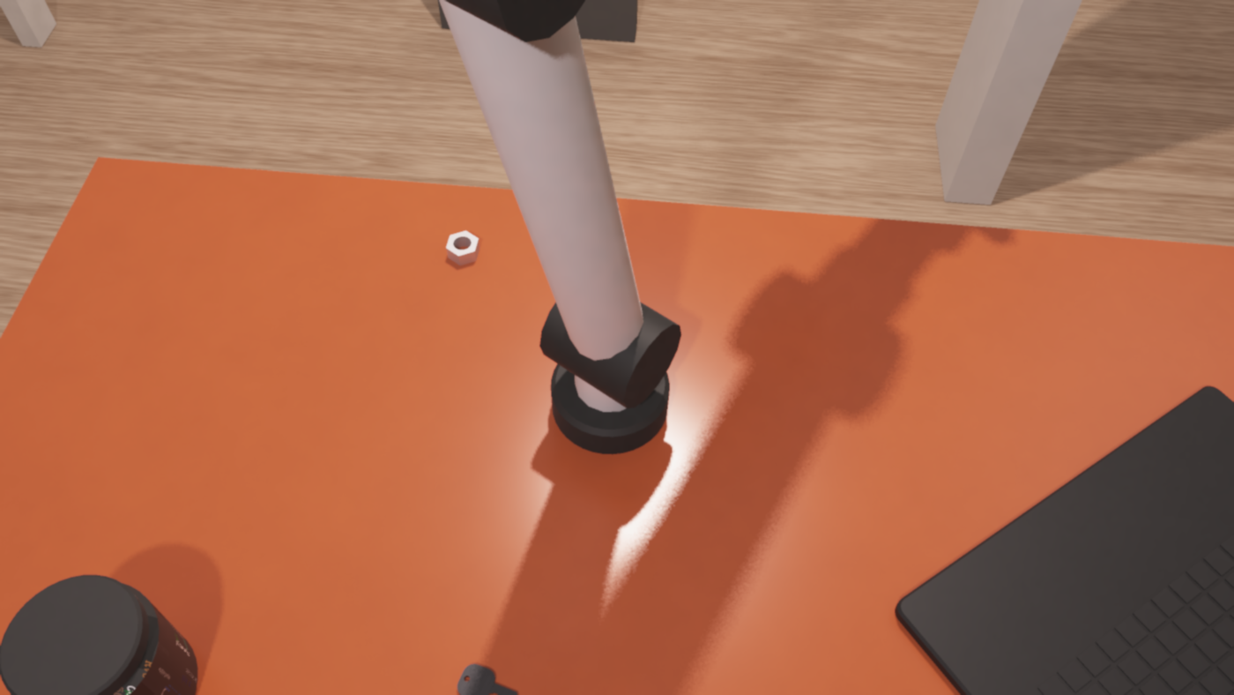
Input: Determine whether the nut seen at column 462, row 242 is positioned farther from the camera than the surface at column 1181, row 591. (Y/N)
Output: Y
Input: Find the distance between the surface at column 781, row 360 and the camera. (in mm) No need to be exact.
Output: ~862 mm
Input: Could you estimate how far the key seen at column 480, row 682 is from the camera? (in mm) No need to be exact.
Output: ~701 mm
